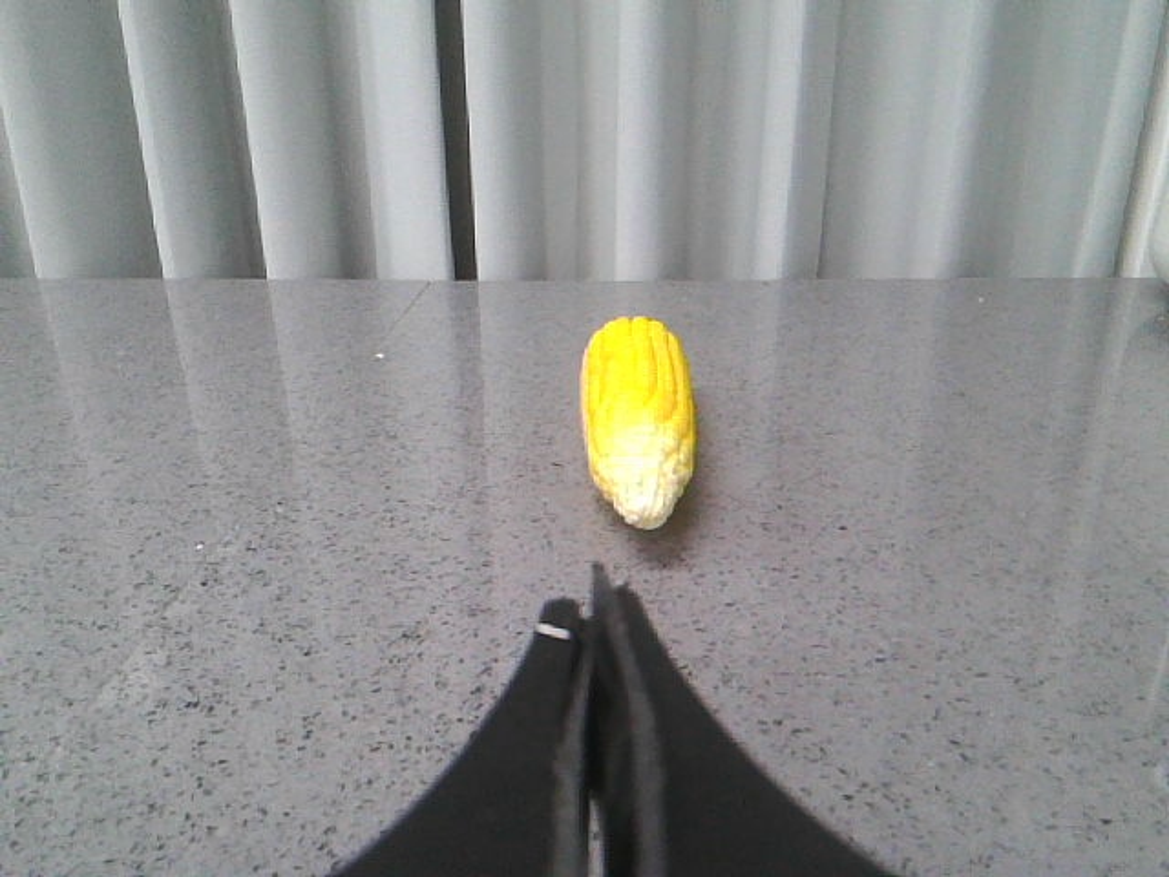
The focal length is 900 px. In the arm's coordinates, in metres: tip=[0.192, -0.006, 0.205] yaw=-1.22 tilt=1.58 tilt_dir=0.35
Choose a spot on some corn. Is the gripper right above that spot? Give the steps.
Corn: at (638, 417)
Spot straight below the gripper: below the image
Error right in the image ≈ 0.015 m
Error up in the image ≈ 0.220 m
Image right, in the arm's axes = (cos(yaw), sin(yaw)) = (cos(-1.22), sin(-1.22)) = (0.344, -0.939)
Image up, in the arm's axes = (-sin(yaw), cos(yaw)) = (0.939, 0.344)
Move = error right * image right + error up * image up = 0.015 * (0.344, -0.939) + 0.220 * (0.939, 0.344) = (0.212, 0.062) m
Target = tip + move = (0.192, -0.006) + (0.212, 0.062) = (0.404, 0.056) m
Distance to move = sqrt(0.212^2 + 0.062^2) = 0.221 m
Lined up (within 0.02 m)? 0.221 >= 0.02, so no
